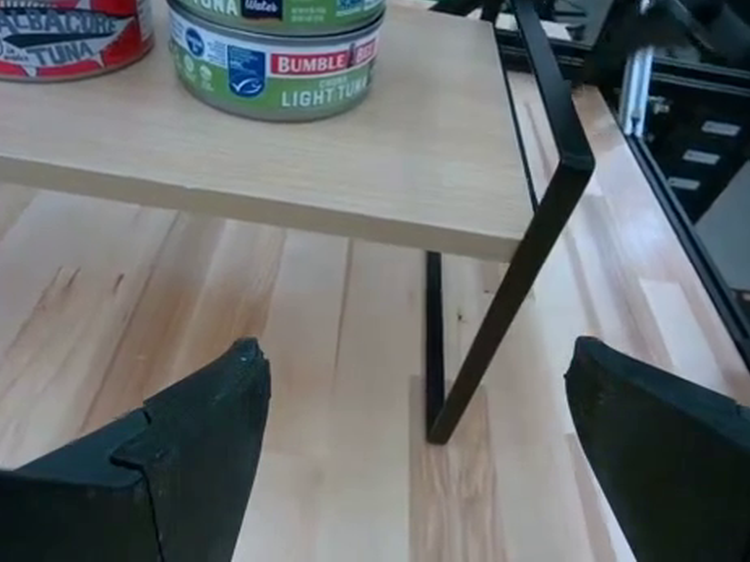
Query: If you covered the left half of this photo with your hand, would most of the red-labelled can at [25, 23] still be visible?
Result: no
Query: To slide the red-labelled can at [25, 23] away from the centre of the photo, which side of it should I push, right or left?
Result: right
